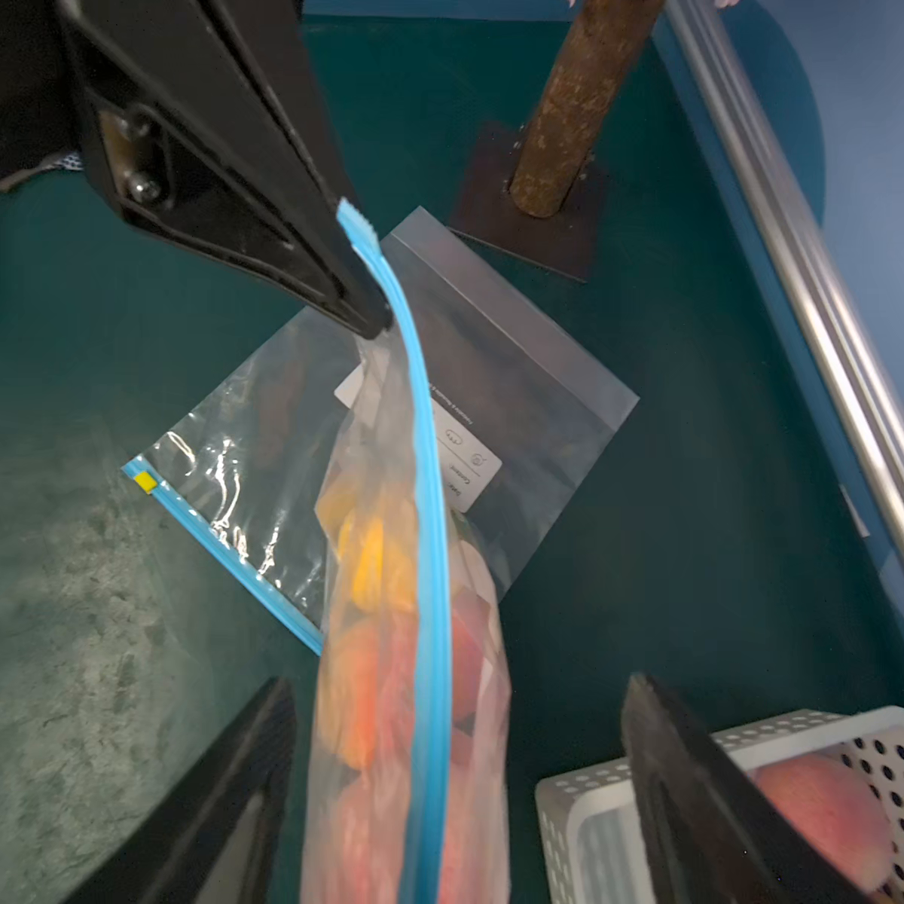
[INFO] hand lateral shift for the white basket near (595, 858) (inches; positive means left): -3.8
[INFO] gripper advance to level with the white basket (inches): 5.0
[INFO] the white basket up/down from approach axis (gripper frame) (inches; count down as positive): +12.4
